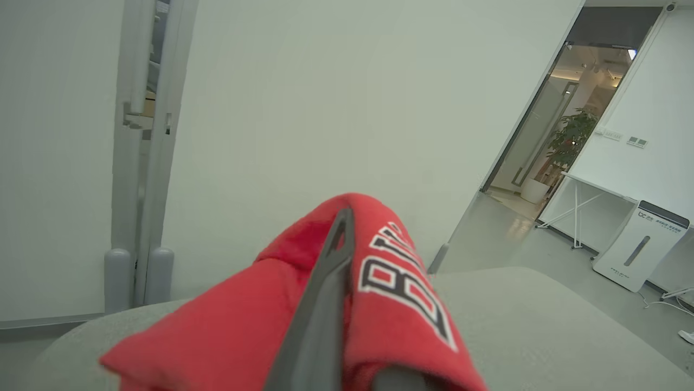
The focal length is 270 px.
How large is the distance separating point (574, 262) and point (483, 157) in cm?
217.9

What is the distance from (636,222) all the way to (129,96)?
3.00 metres

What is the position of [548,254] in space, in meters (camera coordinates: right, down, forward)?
(1.717, 0.508, 2.212)

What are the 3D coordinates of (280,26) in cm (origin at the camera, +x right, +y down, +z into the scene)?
(-10.6, -26.5, 41.2)

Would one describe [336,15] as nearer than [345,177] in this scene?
Yes

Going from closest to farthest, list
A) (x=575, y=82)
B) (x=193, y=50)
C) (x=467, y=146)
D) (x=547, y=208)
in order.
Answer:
(x=193, y=50)
(x=467, y=146)
(x=547, y=208)
(x=575, y=82)

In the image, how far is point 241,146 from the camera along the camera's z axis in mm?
477

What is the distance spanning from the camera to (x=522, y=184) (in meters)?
3.94

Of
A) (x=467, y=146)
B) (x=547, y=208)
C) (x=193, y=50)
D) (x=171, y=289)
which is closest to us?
(x=193, y=50)

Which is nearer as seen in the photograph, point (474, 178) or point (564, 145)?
point (474, 178)

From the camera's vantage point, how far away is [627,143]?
2313mm

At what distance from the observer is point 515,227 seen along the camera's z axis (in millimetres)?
2632

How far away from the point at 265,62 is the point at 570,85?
4.46 m

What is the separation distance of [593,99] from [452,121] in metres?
4.11

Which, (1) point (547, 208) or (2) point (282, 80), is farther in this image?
(1) point (547, 208)

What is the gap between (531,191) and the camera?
3828 mm

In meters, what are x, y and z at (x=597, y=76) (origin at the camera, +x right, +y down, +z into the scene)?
(3.276, -1.540, 3.304)

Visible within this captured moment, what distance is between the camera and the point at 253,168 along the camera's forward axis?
19.94 inches

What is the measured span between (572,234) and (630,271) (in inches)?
28.71

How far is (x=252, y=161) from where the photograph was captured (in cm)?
49.9

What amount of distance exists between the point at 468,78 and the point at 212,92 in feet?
1.88

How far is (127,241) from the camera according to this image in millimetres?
457

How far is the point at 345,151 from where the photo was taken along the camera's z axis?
584 millimetres
